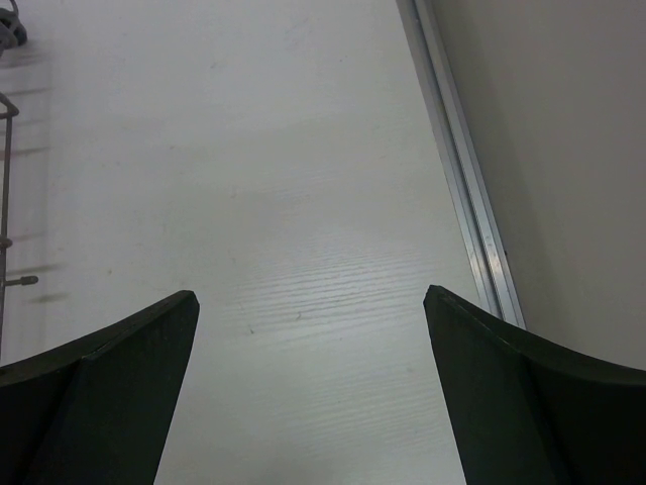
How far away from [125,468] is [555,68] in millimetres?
325

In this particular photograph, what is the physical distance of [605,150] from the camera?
0.246 m

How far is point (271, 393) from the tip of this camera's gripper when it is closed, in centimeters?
16.4

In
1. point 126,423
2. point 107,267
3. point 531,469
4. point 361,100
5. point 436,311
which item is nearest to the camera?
point 531,469

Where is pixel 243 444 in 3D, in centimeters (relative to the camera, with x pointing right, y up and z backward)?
(-5.6, -13.7, -27.5)

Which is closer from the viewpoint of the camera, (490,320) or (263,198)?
(490,320)

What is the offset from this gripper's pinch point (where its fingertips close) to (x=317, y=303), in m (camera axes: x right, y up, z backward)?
(0.000, -0.025, -0.155)

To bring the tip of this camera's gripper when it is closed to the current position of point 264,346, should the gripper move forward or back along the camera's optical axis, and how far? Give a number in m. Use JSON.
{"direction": "forward", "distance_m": 0.145}

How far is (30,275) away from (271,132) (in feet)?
0.731

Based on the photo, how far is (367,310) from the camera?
0.995 ft

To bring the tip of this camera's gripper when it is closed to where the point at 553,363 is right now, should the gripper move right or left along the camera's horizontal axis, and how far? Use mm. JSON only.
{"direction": "right", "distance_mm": 49}

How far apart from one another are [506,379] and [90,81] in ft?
1.364

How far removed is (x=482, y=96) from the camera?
0.357m

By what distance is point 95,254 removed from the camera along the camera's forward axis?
31.4cm

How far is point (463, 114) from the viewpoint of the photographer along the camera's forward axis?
368 millimetres

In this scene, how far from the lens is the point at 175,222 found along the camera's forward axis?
1.057 ft

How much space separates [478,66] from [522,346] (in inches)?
13.40

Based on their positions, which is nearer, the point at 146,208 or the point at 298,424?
the point at 298,424

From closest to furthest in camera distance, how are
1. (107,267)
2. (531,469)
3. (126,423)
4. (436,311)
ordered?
(531,469) < (126,423) < (436,311) < (107,267)

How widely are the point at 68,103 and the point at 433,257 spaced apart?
1.139 feet

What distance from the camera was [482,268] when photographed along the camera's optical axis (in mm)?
323

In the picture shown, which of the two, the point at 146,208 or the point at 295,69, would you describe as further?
the point at 295,69

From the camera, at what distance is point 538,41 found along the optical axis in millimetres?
285

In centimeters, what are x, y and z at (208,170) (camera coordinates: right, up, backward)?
(-9.8, 6.3, -33.6)

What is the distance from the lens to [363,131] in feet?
1.142

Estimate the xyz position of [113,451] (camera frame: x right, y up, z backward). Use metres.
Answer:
(-0.048, -0.047, -0.090)

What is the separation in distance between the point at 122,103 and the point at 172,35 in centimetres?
8.4
